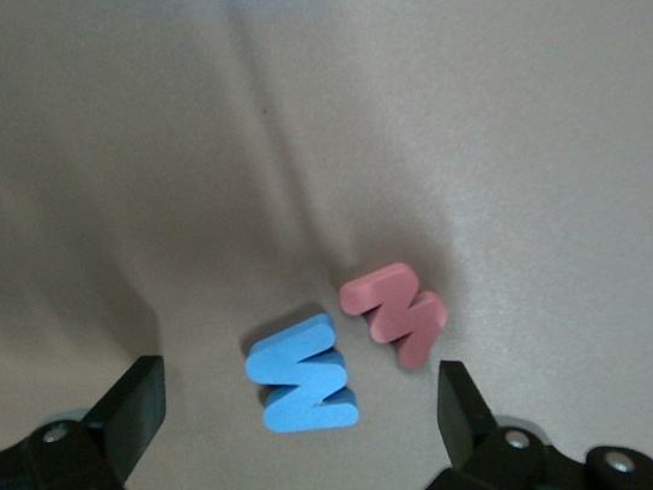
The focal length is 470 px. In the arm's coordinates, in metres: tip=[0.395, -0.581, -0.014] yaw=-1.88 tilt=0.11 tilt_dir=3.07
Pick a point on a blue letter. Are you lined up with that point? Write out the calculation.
Blue letter: pixel (302, 377)
Going straight down, the gripper lands at: (302, 383)
Gap right in the image ~ 0.001 m
Gap up in the image ~ 0.011 m
Image right, in the arm's axes = (cos(yaw), sin(yaw)) = (cos(-1.88), sin(-1.88)) = (-0.304, -0.953)
Image up, in the arm's axes = (-sin(yaw), cos(yaw)) = (0.953, -0.304)
Move = gap right * image right + gap up * image up = 0.001 * (-0.304, -0.953) + 0.011 * (0.953, -0.304) = (0.010, -0.004) m
New position = tip + move = (0.395, -0.581) + (0.010, -0.004) = (0.405, -0.585) m
Distance to move = sqrt(0.010**2 + (-0.004)**2) = 0.011 m
Lined up (within 0.02 m)? 0.011 < 0.02, so yes
